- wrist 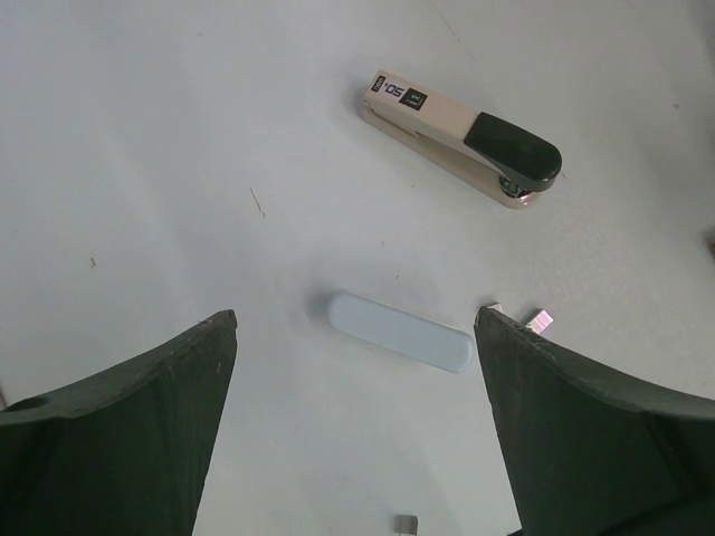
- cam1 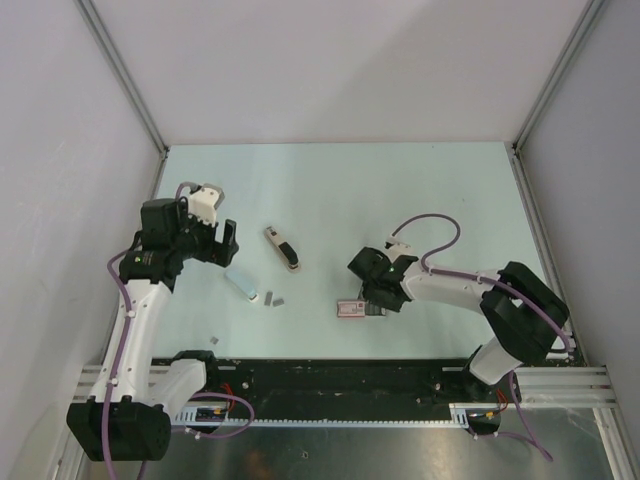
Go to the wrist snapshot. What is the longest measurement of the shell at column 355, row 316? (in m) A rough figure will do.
Somewhere around 0.10 m.
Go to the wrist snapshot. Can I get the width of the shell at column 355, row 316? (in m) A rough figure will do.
The shell at column 355, row 316: about 0.03 m.
